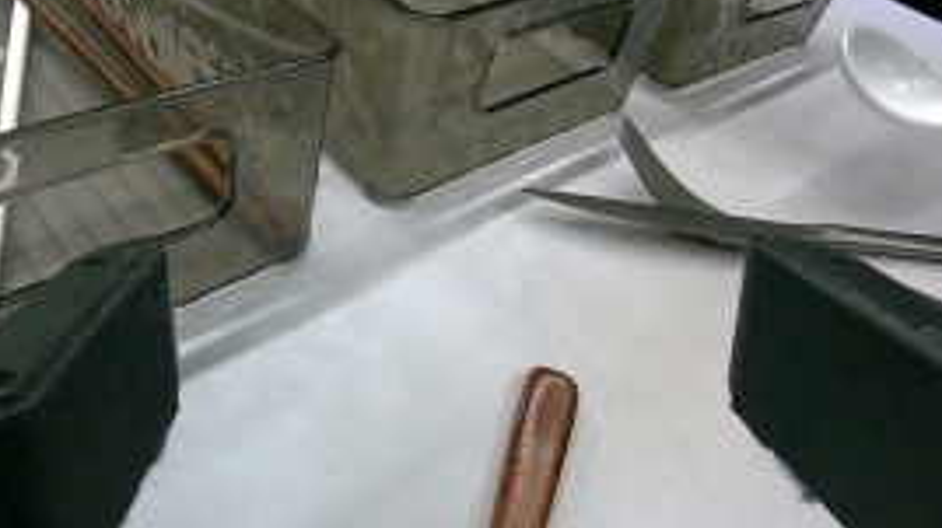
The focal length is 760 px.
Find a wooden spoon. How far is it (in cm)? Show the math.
Pixel: (527, 494)
Opposite edges: (493, 500), (548, 514)
Size in the image = √((548 - 493)² + (514 - 500)²) = 57 px
True size ≈ 1.4 cm
Distance from the camera = focal length × true size / size in the image = 760 × 1.4 / 57 = 18.7 cm
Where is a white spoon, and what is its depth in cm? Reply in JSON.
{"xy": [905, 82], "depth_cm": 31.1}
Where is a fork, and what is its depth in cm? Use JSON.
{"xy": [677, 183], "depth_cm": 30.1}
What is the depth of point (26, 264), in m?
0.23
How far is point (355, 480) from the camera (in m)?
0.19
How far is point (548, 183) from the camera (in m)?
0.30
